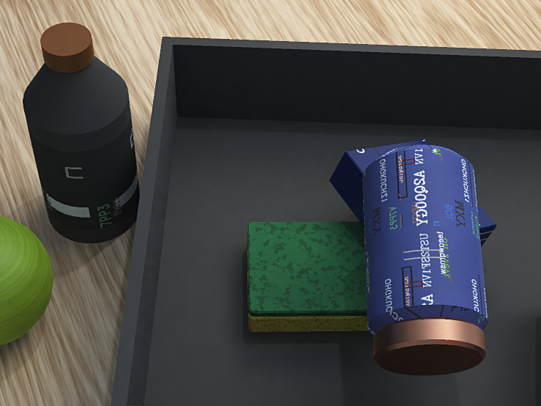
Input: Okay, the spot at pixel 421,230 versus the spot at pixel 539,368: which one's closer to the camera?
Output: the spot at pixel 421,230
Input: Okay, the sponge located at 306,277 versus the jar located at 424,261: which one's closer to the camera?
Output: the jar
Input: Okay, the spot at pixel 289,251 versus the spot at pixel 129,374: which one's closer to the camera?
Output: the spot at pixel 129,374
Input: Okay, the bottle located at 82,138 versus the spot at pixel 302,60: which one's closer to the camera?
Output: the bottle located at 82,138
